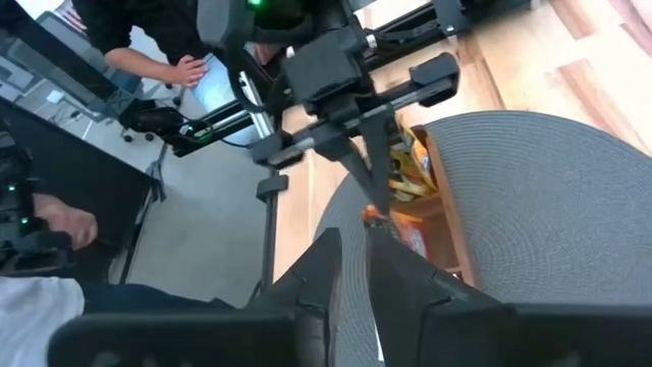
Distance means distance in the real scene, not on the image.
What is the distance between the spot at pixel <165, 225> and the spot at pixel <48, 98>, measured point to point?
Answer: Somewhere around 5.9 feet.
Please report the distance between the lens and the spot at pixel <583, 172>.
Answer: The spot at pixel <583, 172> sits about 1.0 feet away.
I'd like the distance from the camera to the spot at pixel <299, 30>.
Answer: It's 0.9 feet away.
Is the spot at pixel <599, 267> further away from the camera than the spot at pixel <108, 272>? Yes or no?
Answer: No
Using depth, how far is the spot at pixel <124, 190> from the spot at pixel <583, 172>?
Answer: It's about 7.9 feet.
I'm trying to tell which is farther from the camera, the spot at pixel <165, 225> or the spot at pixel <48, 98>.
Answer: The spot at pixel <48, 98> is further.
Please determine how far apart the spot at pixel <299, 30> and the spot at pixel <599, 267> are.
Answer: Approximately 1.1 feet.
